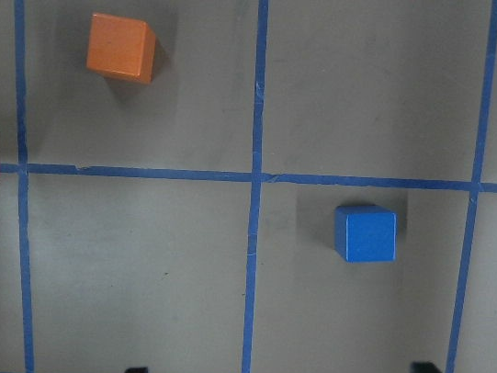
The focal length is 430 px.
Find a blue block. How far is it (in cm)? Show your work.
Position in the image: (367, 227)
Edge pixels: (335, 234), (395, 234)
Apparent size = 395 − 335 = 60 px
Actual size ≈ 5.9 cm
Depth = focal length × actual size / apparent size = 430 × 5.9 / 60 = 42.3 cm
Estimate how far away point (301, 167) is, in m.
0.450
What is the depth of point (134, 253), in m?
0.461
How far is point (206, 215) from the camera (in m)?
0.457
